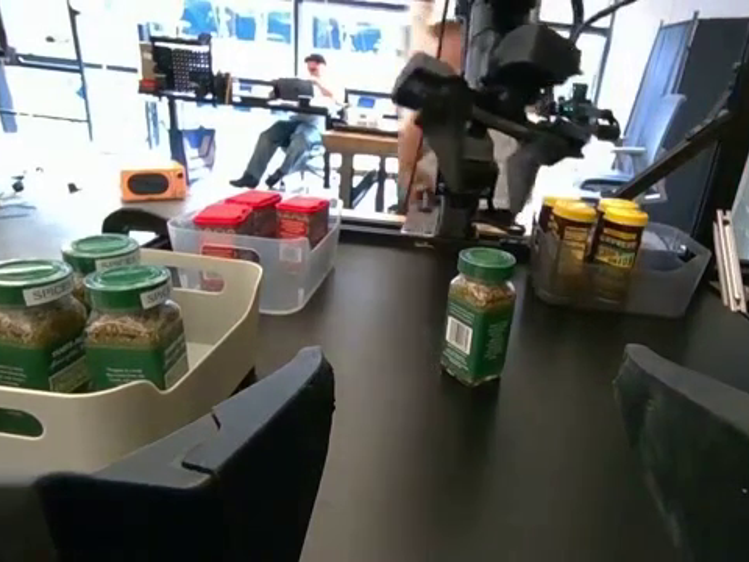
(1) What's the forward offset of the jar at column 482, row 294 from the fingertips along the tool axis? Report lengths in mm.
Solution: 278 millimetres
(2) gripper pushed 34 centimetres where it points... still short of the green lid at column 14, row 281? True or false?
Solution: False
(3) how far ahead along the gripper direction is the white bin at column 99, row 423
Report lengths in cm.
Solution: 12.5 centimetres
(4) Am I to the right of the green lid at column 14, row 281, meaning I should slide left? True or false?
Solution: True
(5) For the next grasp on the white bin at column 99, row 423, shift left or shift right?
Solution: Left
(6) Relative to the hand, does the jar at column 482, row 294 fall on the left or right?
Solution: Right
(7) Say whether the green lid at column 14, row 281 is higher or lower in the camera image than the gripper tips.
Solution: Higher
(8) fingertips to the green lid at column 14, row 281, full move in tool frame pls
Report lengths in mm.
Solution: Left 244 millimetres, then down 38 millimetres, then forward 168 millimetres
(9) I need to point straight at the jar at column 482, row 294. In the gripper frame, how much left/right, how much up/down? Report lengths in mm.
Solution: Right 33 millimetres, then down 87 millimetres
